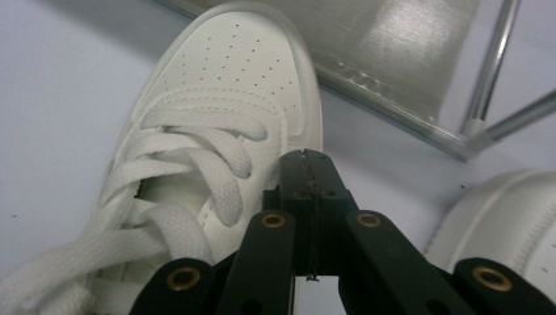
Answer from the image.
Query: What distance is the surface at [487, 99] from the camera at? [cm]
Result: About 21 cm from the camera.
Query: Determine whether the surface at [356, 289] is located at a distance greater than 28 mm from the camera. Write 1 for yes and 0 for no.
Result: 1
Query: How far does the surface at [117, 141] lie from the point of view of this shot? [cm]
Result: Estimated at 18 cm.
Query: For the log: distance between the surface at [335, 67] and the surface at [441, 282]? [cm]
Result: I get 18 cm.
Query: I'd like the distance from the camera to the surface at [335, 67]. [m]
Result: About 0.21 m from the camera.
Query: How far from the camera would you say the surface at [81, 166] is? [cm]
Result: It's roughly 17 cm from the lens.
